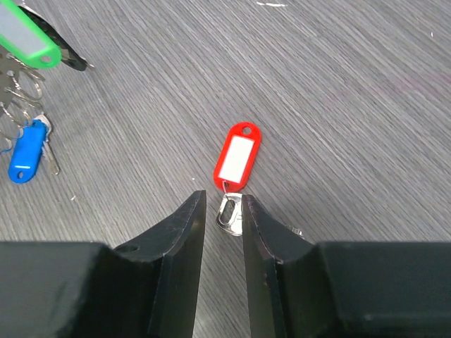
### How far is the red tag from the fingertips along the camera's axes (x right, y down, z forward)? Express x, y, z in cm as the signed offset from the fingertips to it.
[1.2, -3.0, 2.7]

